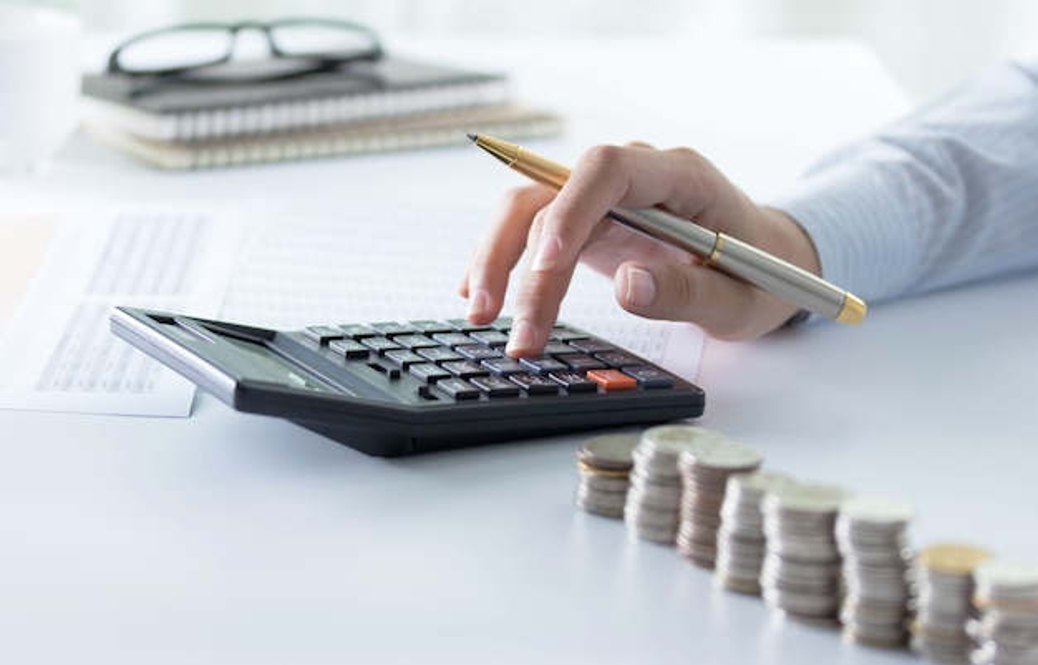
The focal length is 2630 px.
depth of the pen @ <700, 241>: 92.3 cm
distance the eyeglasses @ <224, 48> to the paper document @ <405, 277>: 44.9 cm
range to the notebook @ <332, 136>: 121.3 cm
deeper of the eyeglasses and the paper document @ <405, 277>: the eyeglasses
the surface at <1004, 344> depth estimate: 97.0 cm
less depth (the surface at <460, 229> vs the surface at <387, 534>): the surface at <387, 534>
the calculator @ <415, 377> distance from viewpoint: 86.2 cm
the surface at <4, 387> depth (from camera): 90.1 cm
